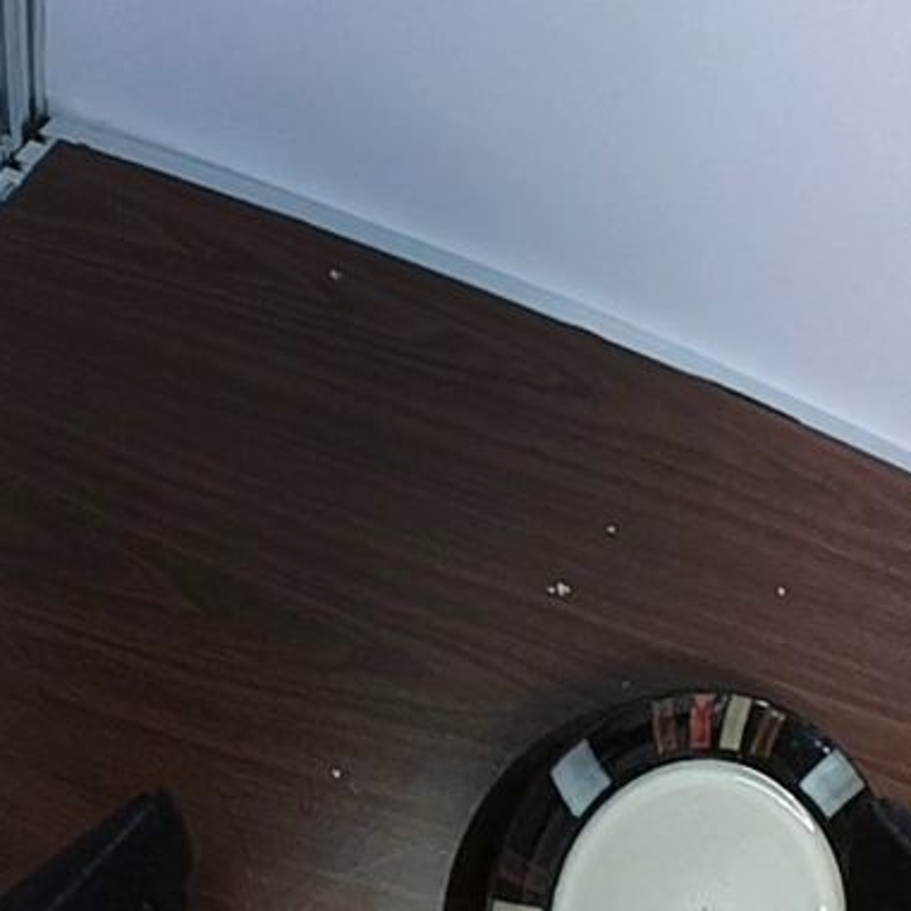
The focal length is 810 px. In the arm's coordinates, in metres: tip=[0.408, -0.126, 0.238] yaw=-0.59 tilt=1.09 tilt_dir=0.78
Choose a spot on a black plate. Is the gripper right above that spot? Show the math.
Black plate: at (644, 735)
Going straight down, the gripper lands at: (301, 903)
Offset right in the picture ≈ 0.139 m
Offset up in the picture ≈ 0.078 m
Picture right, in the arm's axes = (cos(yaw), sin(yaw)) = (cos(-0.59), sin(-0.59)) = (0.831, -0.556)
Picture up, in the arm's axes = (-sin(yaw), cos(yaw)) = (0.556, 0.831)
Move = offset right × picture right + offset up × picture up = 0.139 × (0.831, -0.556) + 0.078 × (0.556, 0.831) = (0.159, -0.012) m
Goal = tip + move = (0.408, -0.126) + (0.159, -0.012) = (0.567, -0.138) m
Length of the move = √(0.159² + (-0.012)²) = 0.159 m
Lined up (within 0.02 m)? 0.159 ≥ 0.02, so no
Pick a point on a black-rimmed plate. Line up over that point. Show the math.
Black-rimmed plate: at (675, 845)
Going straight down, the gripper lands at: (301, 903)
Offset right in the picture ≈ 0.159 m
Offset up in the picture ≈ 0.031 m
Picture right, in the arm's axes = (cos(yaw), sin(yaw)) = (cos(-0.59), sin(-0.59)) = (0.831, -0.556)
Picture up, in the arm's axes = (-sin(yaw), cos(yaw)) = (0.556, 0.831)
Move = offset right × picture right + offset up × picture up = 0.159 × (0.831, -0.556) + 0.031 × (0.556, 0.831) = (0.149, -0.063) m
Goal = tip + move = (0.408, -0.126) + (0.149, -0.063) = (0.557, -0.189) m
Length of the move = √(0.149² + (-0.063)²) = 0.162 m
Already lined up (within 0.02 m)? 0.162 ≥ 0.02, so no
